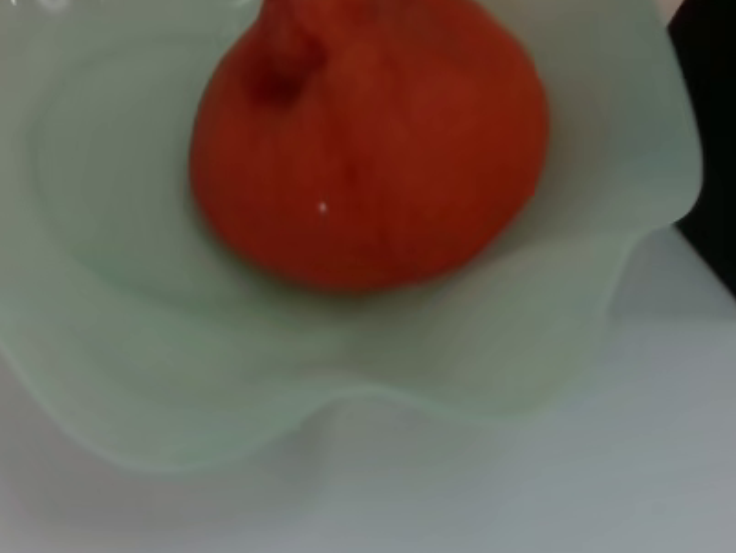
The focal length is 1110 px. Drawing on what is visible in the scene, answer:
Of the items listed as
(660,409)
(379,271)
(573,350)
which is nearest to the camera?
(573,350)

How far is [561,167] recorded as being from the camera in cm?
27.8

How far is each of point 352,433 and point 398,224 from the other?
5.2cm

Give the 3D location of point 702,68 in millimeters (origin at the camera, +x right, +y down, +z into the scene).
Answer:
(84, -52, 290)

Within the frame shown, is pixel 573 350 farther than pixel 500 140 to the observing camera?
No

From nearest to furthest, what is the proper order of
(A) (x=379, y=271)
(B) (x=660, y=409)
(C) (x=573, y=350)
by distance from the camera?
(C) (x=573, y=350), (A) (x=379, y=271), (B) (x=660, y=409)

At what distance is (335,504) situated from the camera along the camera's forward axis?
0.818 ft

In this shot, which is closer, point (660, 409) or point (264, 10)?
point (264, 10)

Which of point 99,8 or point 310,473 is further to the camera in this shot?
point 99,8

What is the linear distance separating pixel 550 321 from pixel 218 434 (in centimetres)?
7.1

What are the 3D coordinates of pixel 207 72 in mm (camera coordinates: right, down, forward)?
(-44, -57, 307)

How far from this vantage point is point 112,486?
9.42 inches

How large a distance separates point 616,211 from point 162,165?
0.113m

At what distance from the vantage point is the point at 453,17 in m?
0.270

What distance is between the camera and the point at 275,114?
24.9 cm

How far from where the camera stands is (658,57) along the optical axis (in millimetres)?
272

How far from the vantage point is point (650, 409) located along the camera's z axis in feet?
0.932

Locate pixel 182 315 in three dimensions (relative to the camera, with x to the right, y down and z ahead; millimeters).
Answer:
(-44, 9, 261)

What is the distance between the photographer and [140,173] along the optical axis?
282 millimetres

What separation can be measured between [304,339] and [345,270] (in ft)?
0.081

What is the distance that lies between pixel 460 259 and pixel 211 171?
0.061 meters

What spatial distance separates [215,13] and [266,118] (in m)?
0.085

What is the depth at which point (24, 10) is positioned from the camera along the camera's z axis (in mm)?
300
